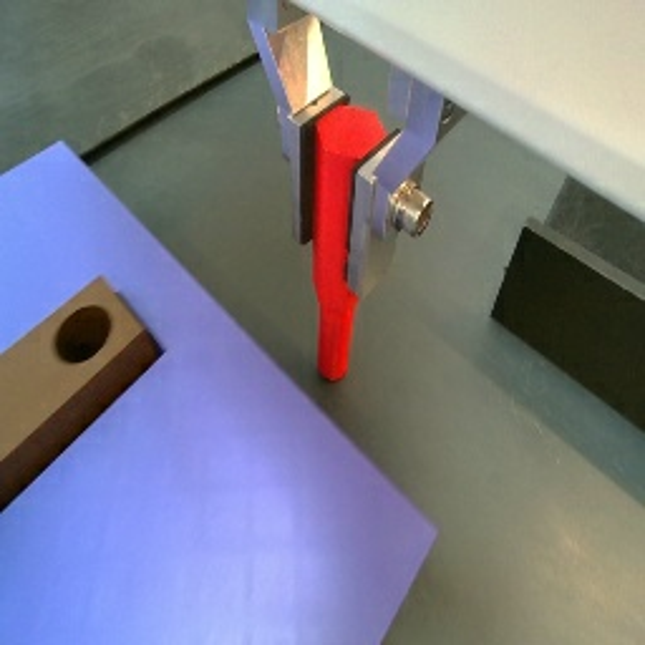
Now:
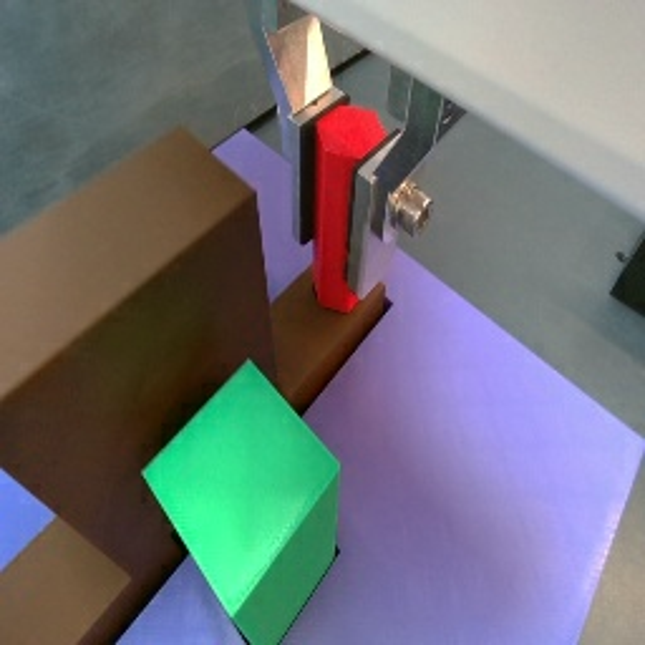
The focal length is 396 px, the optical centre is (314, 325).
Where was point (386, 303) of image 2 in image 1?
[164, 349]
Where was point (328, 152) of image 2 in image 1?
moved
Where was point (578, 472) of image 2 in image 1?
[341, 577]
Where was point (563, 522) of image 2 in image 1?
out of view
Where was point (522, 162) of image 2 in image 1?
hidden
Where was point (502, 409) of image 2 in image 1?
[265, 489]
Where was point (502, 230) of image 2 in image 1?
hidden
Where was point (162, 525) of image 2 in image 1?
out of view
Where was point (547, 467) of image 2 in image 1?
[303, 571]
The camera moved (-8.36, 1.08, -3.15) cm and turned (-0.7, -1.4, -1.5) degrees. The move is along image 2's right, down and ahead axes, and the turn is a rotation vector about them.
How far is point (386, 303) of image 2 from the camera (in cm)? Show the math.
In image 1: (164, 349)
Lens distortion: small
With the camera's turn undone = (164, 349) rotated by (0.7, 1.4, 1.5) degrees = (175, 340)
Parallax in x = 175 - 386 = -211 px
Pixels from centre = 175 - 314 = -139 px
Depth = (focal length · move right - pixels from centre · move ahead) / parallax = (396 · (-8.36) - (-139) · (-3.15)) / (-211) = (-3310.56 - 437.85) / (-211) = -3748.41 / (-211) = 17.8 cm
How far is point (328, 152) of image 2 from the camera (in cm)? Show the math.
In image 1: it moved, so can't triangulate
Estimated depth ≈ 12.3 cm
